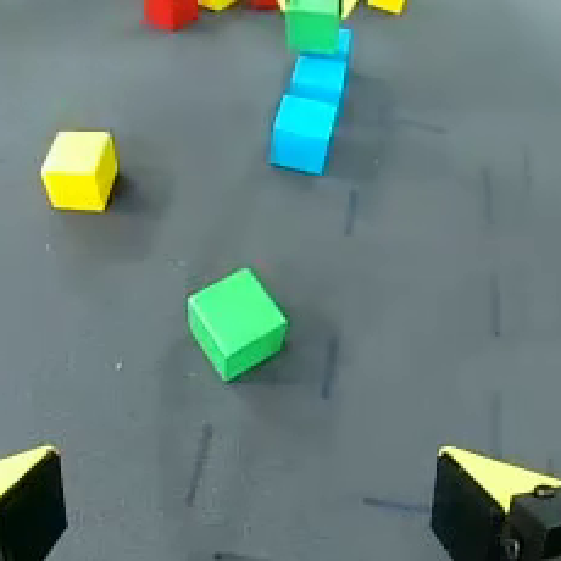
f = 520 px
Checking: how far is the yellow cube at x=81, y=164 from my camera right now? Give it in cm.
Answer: 24.1 cm
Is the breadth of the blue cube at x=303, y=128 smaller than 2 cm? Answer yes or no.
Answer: no
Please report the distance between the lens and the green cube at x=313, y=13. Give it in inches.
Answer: 10.5 in
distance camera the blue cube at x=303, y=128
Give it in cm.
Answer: 26.6 cm
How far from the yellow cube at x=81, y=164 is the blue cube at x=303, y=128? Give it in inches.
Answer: 4.6 in
